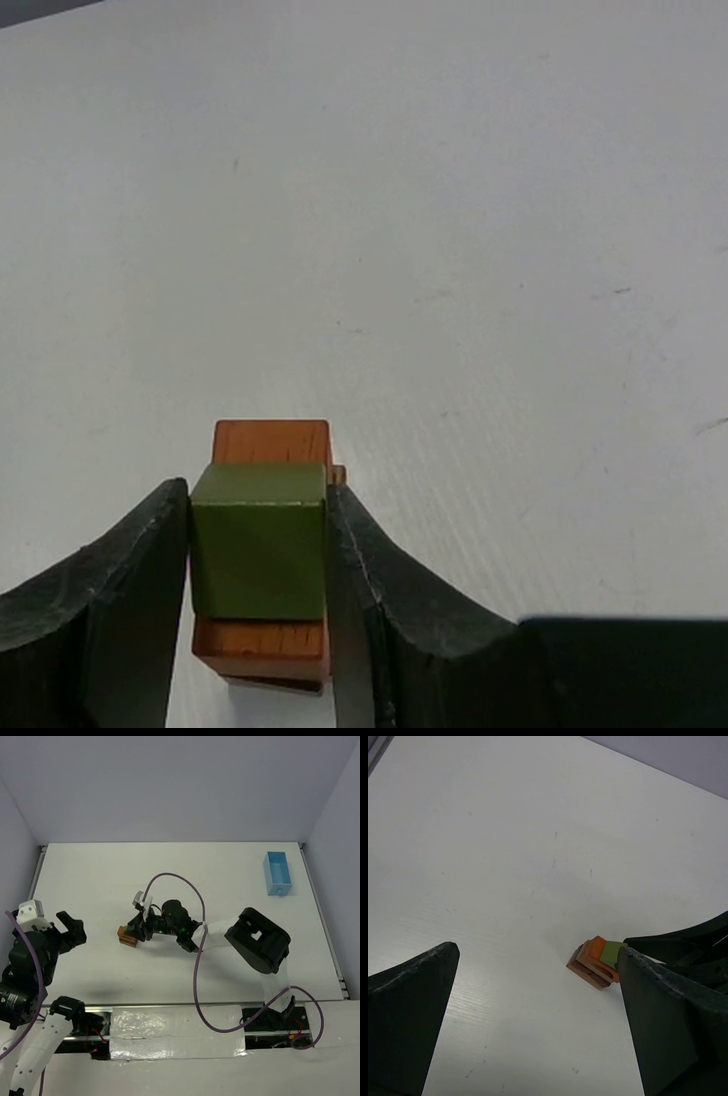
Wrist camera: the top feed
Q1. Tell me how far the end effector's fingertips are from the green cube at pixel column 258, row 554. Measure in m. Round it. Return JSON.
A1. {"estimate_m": 0.01}

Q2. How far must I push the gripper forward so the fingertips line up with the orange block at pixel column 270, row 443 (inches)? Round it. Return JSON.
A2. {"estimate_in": 1}

